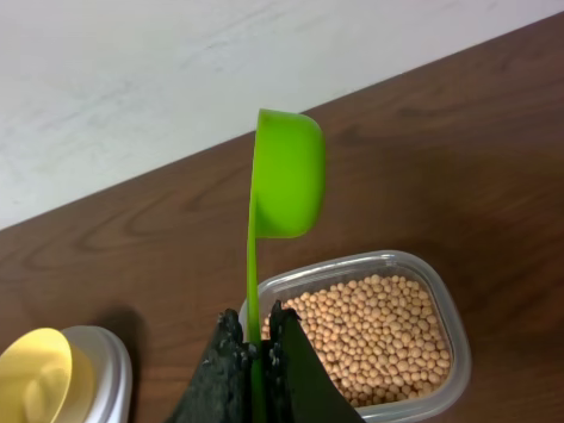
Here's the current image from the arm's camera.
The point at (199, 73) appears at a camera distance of 50 cm.
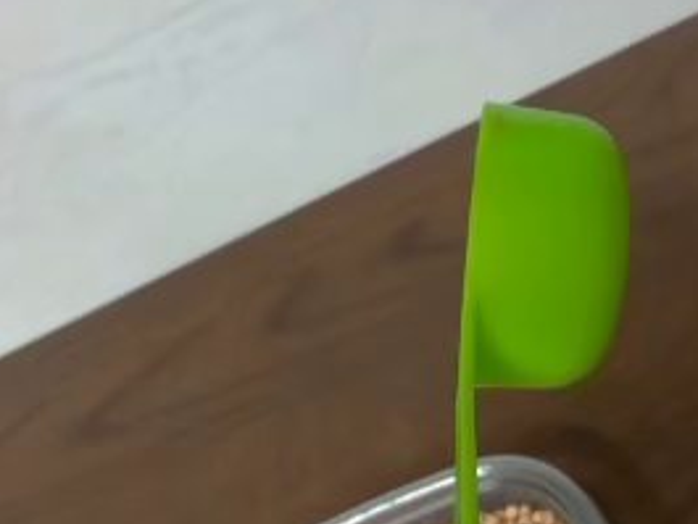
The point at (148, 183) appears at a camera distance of 58 cm.
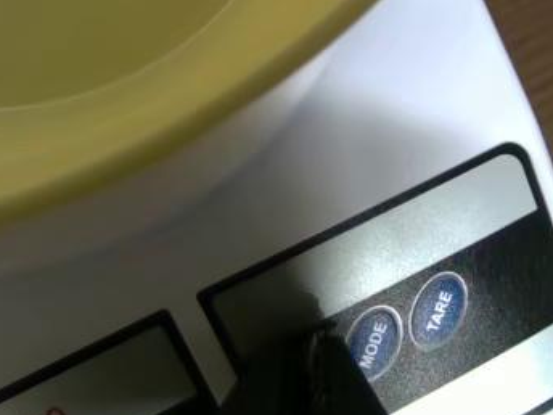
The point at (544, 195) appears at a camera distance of 10 cm.
